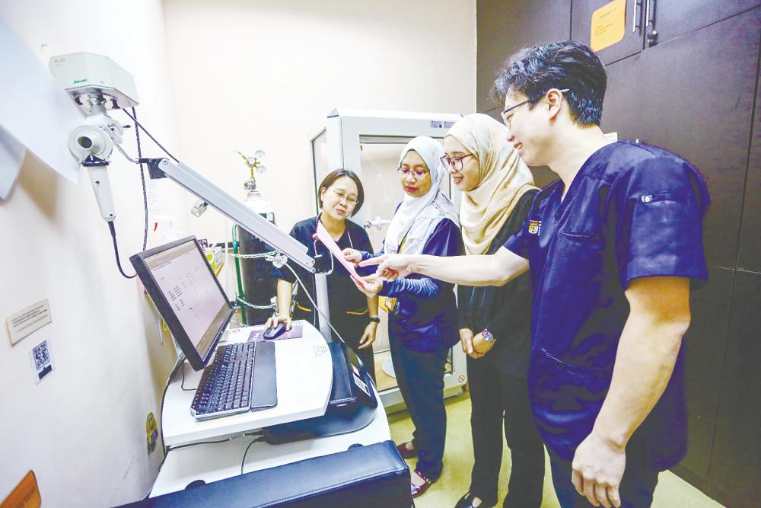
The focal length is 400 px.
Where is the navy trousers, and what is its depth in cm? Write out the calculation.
Location: (424, 402)
Edge pixels: (392, 335), (434, 480)
Span in the image = √((434 − 392)² + (480 − 335)²) = 151 px
Physical span ≈ 70.1 cm
Depth = focal length × physical span / span in the image = 400 × 70.1 / 151 = 185.7 cm
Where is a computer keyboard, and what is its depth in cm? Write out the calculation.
Location: (226, 382)
Edge pixels: (205, 419), (249, 342)
Span in the image = √((249 − 205)² + (419 − 342)²) = 89 px
Physical span ≈ 26.8 cm
Depth = focal length × physical span / span in the image = 400 × 26.8 / 89 = 120.4 cm
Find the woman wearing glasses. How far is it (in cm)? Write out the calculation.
Location: (420, 304)
Edge pixels: (420, 136), (420, 493)
Span in the image = 493 − 136 = 357 px
Physical span ≈ 163.1 cm
Depth = focal length × physical span / span in the image = 400 × 163.1 / 357 = 182.7 cm
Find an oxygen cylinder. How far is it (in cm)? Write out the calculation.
Location: (256, 266)
Edge pixels: (252, 178), (258, 323)
Span in the image = √((258 − 252)² + (323 − 178)²) = 145 px
Physical span ≈ 82.9 cm
Depth = focal length × physical span / span in the image = 400 × 82.9 / 145 = 228.7 cm
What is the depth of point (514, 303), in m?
1.525
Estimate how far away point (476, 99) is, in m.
3.205
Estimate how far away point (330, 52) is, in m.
2.773
